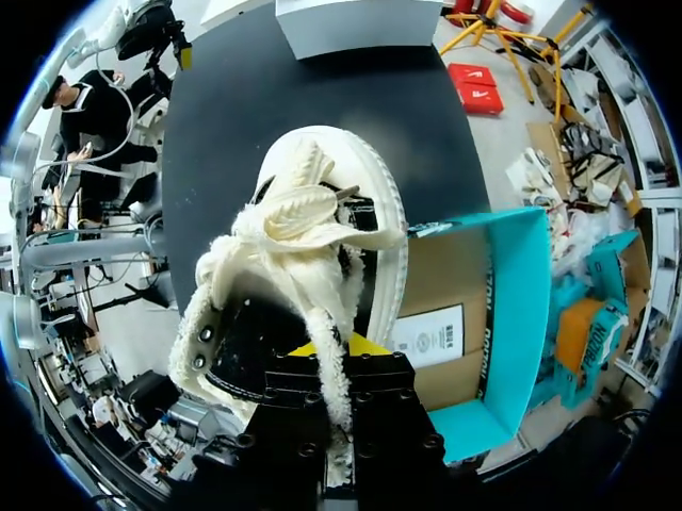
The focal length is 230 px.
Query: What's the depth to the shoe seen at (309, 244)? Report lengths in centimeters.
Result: 8.8 cm
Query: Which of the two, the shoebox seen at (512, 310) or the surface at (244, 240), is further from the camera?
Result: The shoebox seen at (512, 310)
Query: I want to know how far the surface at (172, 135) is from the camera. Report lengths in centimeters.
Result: 39.0 cm
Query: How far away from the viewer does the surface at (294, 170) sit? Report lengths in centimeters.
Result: 10.3 cm
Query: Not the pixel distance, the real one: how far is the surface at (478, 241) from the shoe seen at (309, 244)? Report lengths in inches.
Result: 13.4 in
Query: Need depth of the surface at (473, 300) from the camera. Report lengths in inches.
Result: 13.4 in
